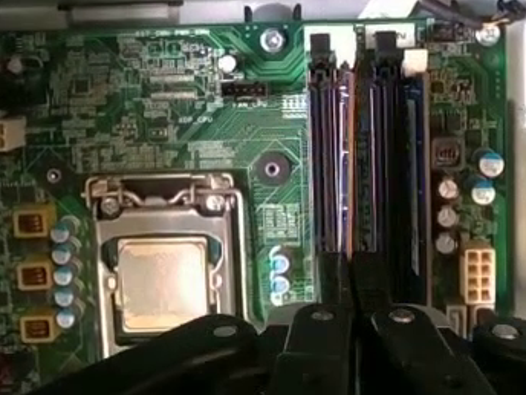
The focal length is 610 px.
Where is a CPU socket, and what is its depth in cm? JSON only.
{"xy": [168, 227], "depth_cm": 20.4}
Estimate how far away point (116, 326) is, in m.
0.207
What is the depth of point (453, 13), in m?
0.199
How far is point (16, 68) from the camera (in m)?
0.194
